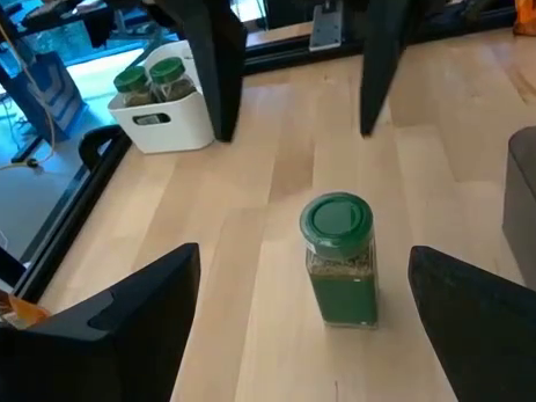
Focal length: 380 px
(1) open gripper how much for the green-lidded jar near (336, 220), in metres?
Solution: About 0.043 metres.
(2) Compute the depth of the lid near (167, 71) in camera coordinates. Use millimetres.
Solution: About 466 millimetres.
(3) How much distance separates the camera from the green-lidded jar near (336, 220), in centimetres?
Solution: About 22.9 centimetres.
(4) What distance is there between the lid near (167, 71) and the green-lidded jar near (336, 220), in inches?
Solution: About 13.2 inches.
